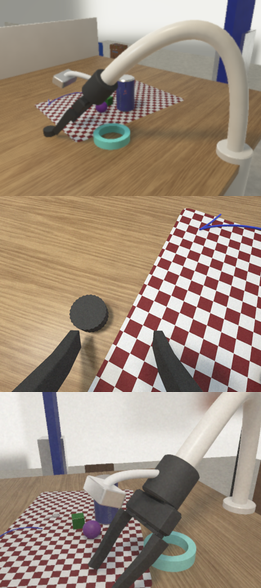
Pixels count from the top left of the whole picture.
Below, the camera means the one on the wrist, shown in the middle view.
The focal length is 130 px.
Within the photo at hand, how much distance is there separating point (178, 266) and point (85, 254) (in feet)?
0.444

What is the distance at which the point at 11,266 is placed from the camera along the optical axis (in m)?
0.185

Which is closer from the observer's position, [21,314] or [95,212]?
[21,314]

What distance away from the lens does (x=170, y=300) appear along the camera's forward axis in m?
0.169

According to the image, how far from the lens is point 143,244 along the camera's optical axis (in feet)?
0.675

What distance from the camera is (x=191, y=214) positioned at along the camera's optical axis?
0.769 ft

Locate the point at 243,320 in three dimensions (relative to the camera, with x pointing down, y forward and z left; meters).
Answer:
(0.032, 0.161, -0.135)

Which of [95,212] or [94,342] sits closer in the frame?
[94,342]

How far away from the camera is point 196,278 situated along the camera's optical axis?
183mm

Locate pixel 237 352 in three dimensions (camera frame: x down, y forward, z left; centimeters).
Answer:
(6.4, 14.7, -11.6)

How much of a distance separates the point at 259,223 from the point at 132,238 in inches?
8.68

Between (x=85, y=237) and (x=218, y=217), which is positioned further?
(x=218, y=217)

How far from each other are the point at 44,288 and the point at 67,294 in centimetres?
3.2

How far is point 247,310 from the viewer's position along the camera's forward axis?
166 millimetres

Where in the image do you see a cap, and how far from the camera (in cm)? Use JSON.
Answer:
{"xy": [89, 313], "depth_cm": 14.2}

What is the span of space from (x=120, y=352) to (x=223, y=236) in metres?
0.232

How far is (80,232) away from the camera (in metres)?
0.213

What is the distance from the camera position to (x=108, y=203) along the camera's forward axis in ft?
0.796
